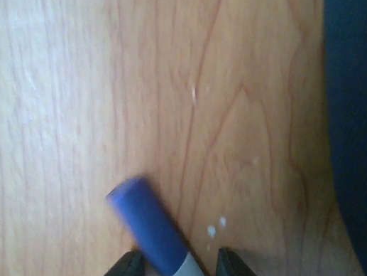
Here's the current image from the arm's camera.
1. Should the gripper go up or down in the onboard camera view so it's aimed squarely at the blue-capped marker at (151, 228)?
Shift up.
